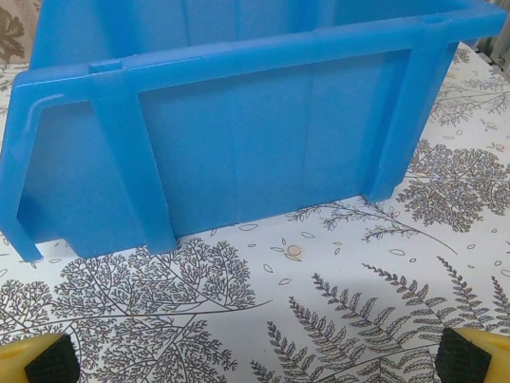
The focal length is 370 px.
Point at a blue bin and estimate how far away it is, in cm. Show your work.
Position in the image: (232, 123)
Edges: (7, 120), (425, 120)
Size in pixels = 425 - 7 = 418 px
Actual size ≈ 19.3 cm
Distance = focal length × actual size / size in pixels = 370 × 19.3 / 418 = 17.1 cm
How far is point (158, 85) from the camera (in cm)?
13.9
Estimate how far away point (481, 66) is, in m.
0.362
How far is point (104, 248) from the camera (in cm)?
20.9
